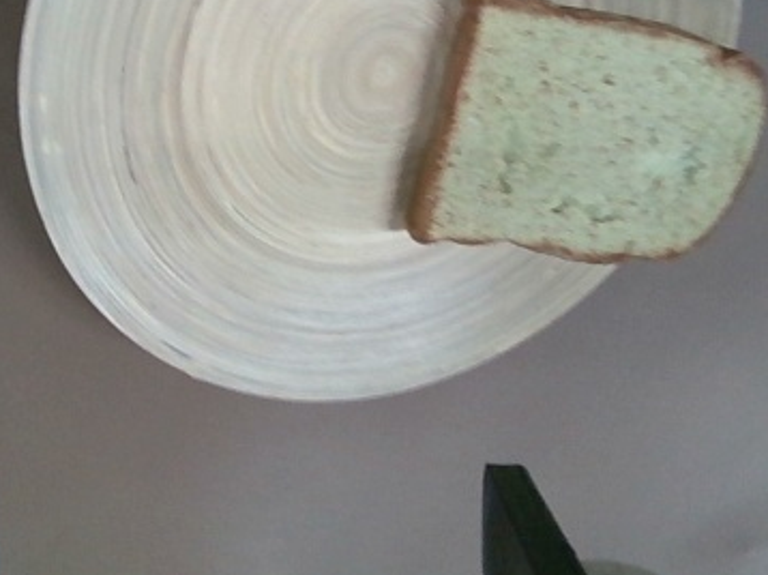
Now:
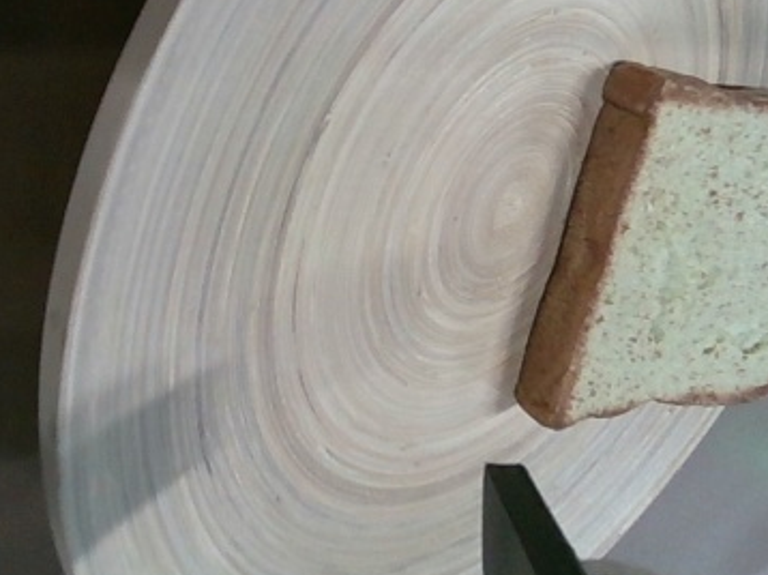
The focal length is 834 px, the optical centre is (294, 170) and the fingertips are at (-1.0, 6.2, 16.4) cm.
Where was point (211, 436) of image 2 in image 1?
[135, 160]
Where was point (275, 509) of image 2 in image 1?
[188, 229]
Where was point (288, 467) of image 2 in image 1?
[199, 205]
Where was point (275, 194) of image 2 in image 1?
[173, 23]
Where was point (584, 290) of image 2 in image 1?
[438, 141]
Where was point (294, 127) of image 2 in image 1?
out of view
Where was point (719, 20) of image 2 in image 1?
out of view
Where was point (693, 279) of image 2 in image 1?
[534, 148]
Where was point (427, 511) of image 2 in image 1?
[321, 281]
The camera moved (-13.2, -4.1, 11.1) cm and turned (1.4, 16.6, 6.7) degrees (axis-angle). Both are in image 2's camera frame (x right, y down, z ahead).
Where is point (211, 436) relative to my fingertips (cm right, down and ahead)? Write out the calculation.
In image 1: (135, 160)
Lens distortion: small
Corrected for the turn = (135, 160) rotated by (-1.4, -16.6, -6.7) degrees = (-137, 216)
Parallax in x = -137 - 211 = -348 px
Pixels from centre = -137 - 294 = -431 px
Depth = (focal length × move right - pixels from centre × move ahead) / parallax = (834 × (-13.2) - (-431) × 11.1) / (-348) = (-11008.8 - (-4784.1)) / (-348) = -6224.7 / (-348) = 17.9 cm
Right of the camera = (x - centre x) × depth / focal length = (211 - 294) × 17.9 / 834 = -1.8 cm
Down from the camera = (y - centre y) × depth / focal length = (436 - 170) × 17.9 / 834 = 5.7 cm
Offset = (right, down, depth) - fingertips = (-1.8, 5.7, 17.9) - (-1.0, 6.2, 16.4) = (-0.8, -0.5, 1.5) cm
Between the fingers? no
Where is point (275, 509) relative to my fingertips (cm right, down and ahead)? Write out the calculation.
In image 1: (188, 229)
Lens distortion: small
Corrected for the turn = (188, 229) rotated by (-1.4, -16.6, -6.7) degrees = (-65, 283)
Parallax in x = -65 - 275 = -340 px
Pixels from centre = -65 - 294 = -359 px
Depth = (focal length × move right - pixels from centre × move ahead) / parallax = (834 × (-13.2) - (-359) × 11.1) / (-340) = (-11008.8 - (-3984.9)) / (-340) = -7023.9 / (-340) = 20.7 cm
Right of the camera = (x - centre x) × depth / focal length = (275 - 294) × 20.7 / 834 = -0.5 cm
Down from the camera = (y - centre y) × depth / focal length = (509 - 170) × 20.7 / 834 = 8.4 cm
Offset = (right, down, depth) - fingertips = (-0.5, 8.4, 20.7) - (-1.0, 6.2, 16.4) = (0.5, 2.2, 4.3) cm
Between the fingers? no
